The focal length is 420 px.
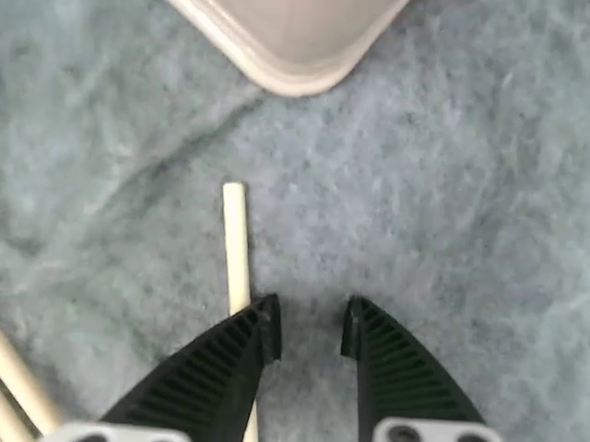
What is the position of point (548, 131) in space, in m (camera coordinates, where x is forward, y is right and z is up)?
(0.124, 0.076, 0.025)

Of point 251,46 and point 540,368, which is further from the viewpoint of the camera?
point 540,368

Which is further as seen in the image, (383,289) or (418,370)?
(383,289)

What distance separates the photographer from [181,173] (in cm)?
11.2

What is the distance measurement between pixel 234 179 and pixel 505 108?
0.263 ft

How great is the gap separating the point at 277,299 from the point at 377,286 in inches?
1.20

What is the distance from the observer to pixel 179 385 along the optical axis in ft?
0.282

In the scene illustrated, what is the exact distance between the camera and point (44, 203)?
109 mm

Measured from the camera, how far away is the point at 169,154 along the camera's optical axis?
0.364 feet

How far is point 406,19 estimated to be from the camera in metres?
0.113

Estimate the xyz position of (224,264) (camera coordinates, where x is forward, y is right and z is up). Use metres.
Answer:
(0.119, -0.019, -0.014)

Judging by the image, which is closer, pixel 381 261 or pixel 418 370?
pixel 418 370

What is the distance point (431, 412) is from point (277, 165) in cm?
7.0

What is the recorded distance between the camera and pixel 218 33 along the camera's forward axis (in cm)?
10.6

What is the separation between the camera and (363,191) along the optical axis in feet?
0.395

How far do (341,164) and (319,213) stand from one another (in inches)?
0.60

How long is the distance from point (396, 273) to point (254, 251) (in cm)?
4.4

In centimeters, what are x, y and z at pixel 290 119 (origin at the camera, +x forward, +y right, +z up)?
(11.4, 0.0, 2.7)

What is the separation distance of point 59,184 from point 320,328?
8.3cm

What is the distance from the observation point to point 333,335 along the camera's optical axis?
128 millimetres

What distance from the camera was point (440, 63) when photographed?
0.381 feet
